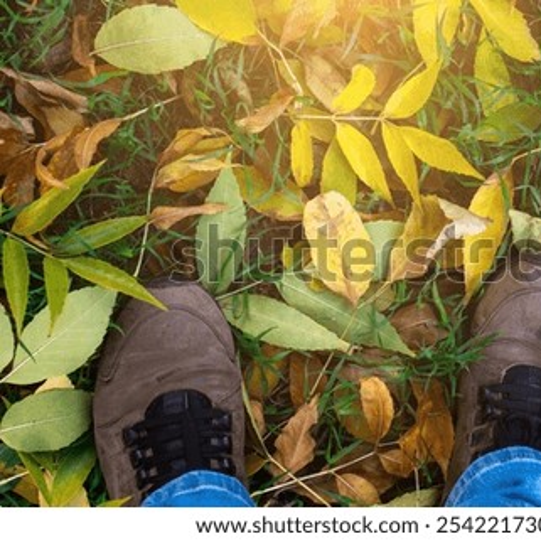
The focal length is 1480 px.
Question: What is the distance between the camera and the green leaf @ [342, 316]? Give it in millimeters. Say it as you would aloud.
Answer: one thousand ninety-seven millimetres

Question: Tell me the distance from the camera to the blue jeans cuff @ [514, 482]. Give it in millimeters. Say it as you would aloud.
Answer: one thousand one hundred eight millimetres

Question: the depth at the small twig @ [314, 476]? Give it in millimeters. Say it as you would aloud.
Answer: one thousand one hundred thirty-six millimetres

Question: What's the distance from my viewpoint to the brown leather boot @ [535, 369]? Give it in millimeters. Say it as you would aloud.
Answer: one thousand one hundred forty-eight millimetres

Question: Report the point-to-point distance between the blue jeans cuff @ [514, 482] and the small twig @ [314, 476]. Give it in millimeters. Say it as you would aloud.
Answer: one hundred fifty-four millimetres

